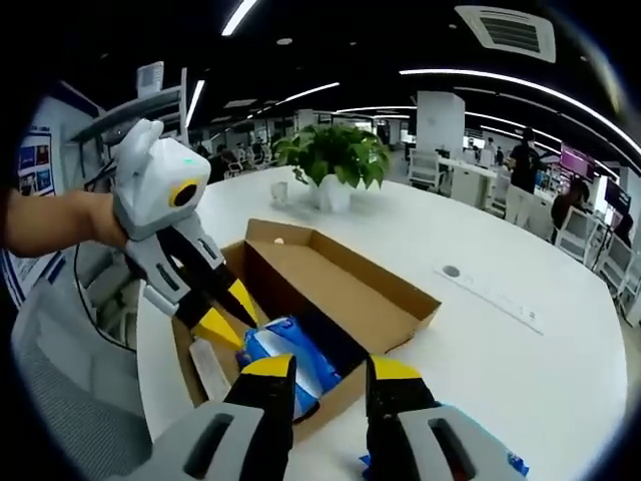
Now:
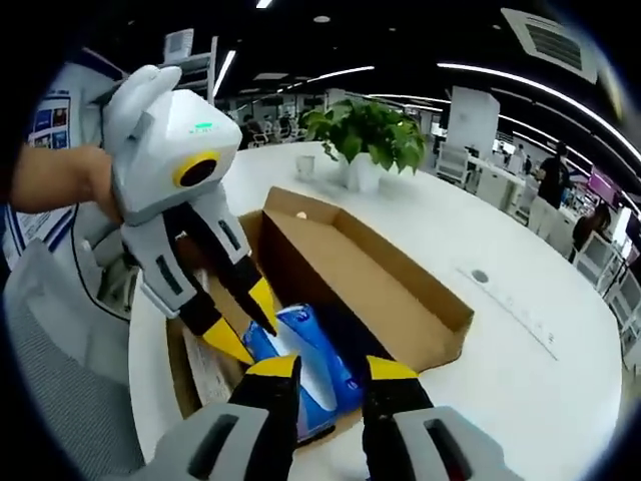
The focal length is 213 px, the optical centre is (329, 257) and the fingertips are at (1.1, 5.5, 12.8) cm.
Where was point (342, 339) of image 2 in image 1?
[323, 340]
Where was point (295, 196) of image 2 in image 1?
[272, 225]
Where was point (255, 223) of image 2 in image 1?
[239, 252]
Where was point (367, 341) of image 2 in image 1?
[344, 339]
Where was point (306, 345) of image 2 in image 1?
[293, 346]
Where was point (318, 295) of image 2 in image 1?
[298, 305]
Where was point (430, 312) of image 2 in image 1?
[399, 308]
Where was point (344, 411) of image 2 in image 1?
[327, 392]
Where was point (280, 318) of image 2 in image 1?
[269, 328]
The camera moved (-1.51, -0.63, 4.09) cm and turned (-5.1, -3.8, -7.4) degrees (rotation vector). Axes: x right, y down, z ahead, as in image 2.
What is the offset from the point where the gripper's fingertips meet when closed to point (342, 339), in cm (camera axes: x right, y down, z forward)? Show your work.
In image 1: (323, 340)
Lens distortion: small
Corrected for the turn = (323, 340) rotated by (5.1, 3.8, 7.4) degrees = (328, 318)
Shift in y = 318 - 339 = -21 px
Pixels from centre = 318 - 257 = 61 px
Depth = (focal length * move down - pixels from centre * move ahead) / shift = (213 * (-0.63) - 61 * 4.09) / (-21) = (-134.19 - 249.49) / (-21) = -383.68 / (-21) = 18.3 cm
Right of the camera ~ 1.2 cm
Down from the camera ~ 7.4 cm
Offset = (right, down, depth) - fingertips = (1.2, 7.4, 18.3) - (1.1, 5.5, 12.8) = (0.1, 1.9, 5.5) cm
Would closing now pinch that exact spot? no
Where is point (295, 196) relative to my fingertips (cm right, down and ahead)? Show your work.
In image 1: (272, 225)
Lens distortion: small
Corrected for the turn = (272, 225) rotated by (5.1, 3.8, 7.4) degrees = (292, 200)
Shift in y = 200 - 196 = 4 px, too small to triangulate
Depth ~ 33.6 cm
Right of the camera ~ -5.5 cm
Down from the camera ~ -10.0 cm
Offset = (right, down, depth) - fingertips = (-5.5, -10.0, 33.6) - (1.1, 5.5, 12.8) = (-6.6, -15.5, 20.8) cm
Would closing now pinch that exact spot? no
